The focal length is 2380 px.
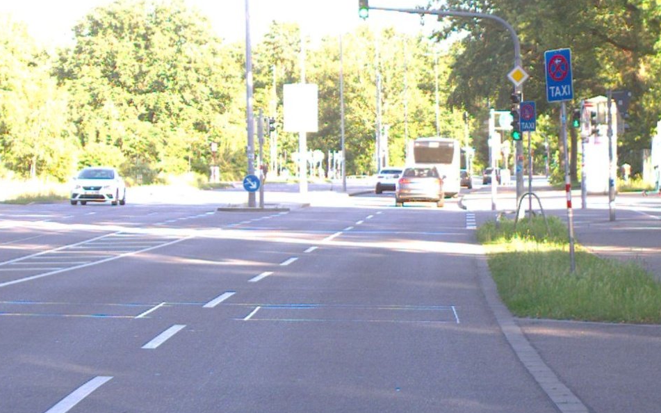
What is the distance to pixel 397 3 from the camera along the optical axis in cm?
6025

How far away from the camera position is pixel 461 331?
22645mm

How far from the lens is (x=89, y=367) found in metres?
18.1

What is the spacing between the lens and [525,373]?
59.3 feet

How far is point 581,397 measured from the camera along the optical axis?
1605cm

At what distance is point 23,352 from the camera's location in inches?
762

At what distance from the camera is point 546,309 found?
1007 inches

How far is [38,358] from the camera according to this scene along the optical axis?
61.2 ft
